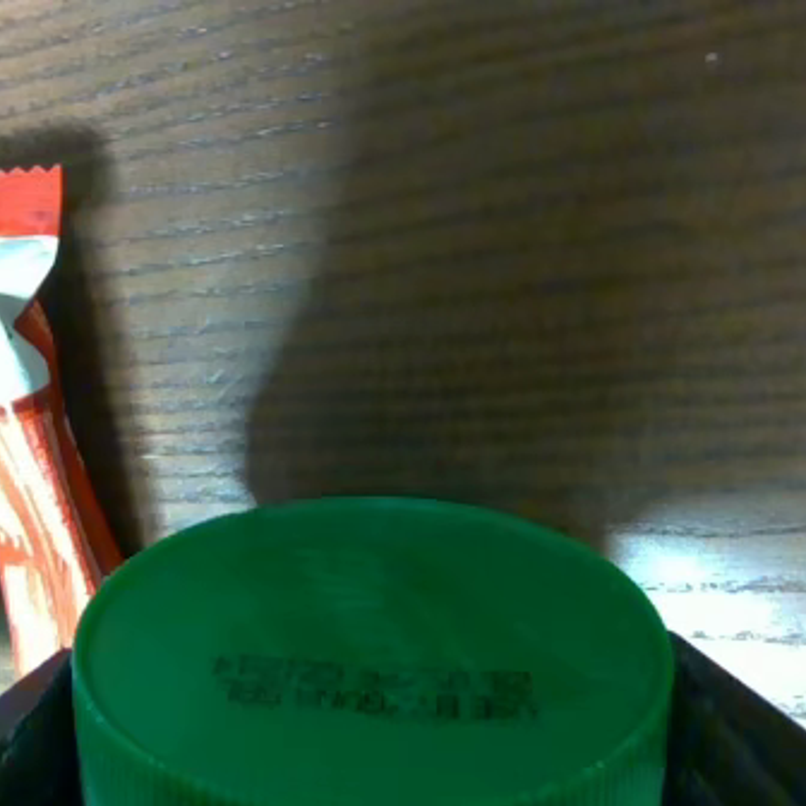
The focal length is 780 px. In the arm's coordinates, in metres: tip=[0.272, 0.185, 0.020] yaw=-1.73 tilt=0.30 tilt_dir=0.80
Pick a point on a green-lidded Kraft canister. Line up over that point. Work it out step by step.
Green-lidded Kraft canister: pixel (373, 668)
Going straight down, the gripper lands at: (402, 594)
Gap right in the image ~ 0.006 m (measured parallel to the ground, though from here the point appears left of the landing spot)
Gap up in the image ~ 0.015 m (measured parallel to the ground, though from here the point appears below the landing spot)
Image right, in the arm's axes = (cos(yaw), sin(yaw)) = (cos(-1.73), sin(-1.73)) = (-0.159, -0.987)
Image up, in the arm's axes = (-sin(yaw), cos(yaw)) = (0.987, -0.159)
Move = gap right * image right + gap up * image up = 0.006 * (-0.159, -0.987) + 0.015 * (0.987, -0.159) = (0.014, -0.008) m
Goal = tip + move = (0.272, 0.185) + (0.014, -0.008) = (0.286, 0.177) m
Length of the move = sqrt(0.014**2 + (-0.008)**2) = 0.016 m
Lined up already (within 0.02 m)? 0.016 < 0.02, so yes
